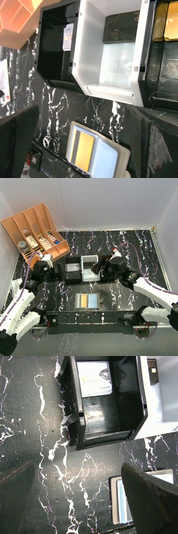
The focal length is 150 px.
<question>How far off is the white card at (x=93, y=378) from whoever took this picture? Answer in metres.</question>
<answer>0.282 metres</answer>
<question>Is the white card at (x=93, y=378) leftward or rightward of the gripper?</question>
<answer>Right</answer>
